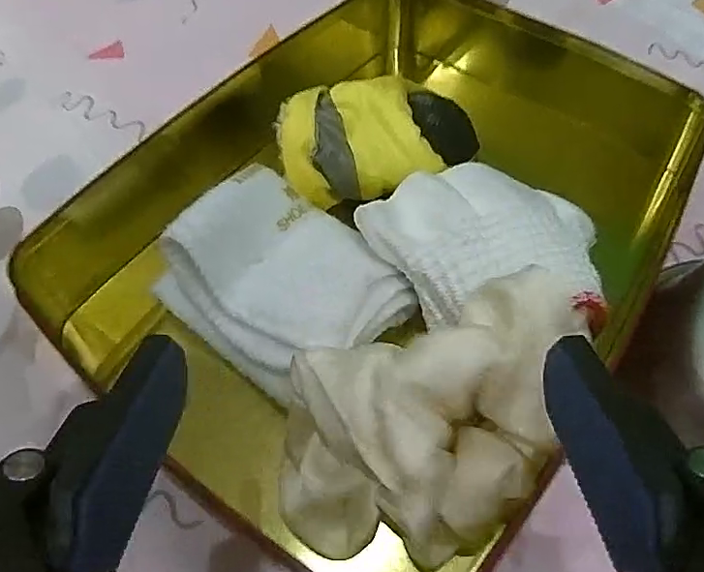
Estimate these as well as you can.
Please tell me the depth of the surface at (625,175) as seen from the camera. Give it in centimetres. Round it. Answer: 25
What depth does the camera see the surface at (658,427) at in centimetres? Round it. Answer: 8
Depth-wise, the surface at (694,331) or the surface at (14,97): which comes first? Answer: surface at (694,331)
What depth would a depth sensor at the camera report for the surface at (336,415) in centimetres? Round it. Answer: 16
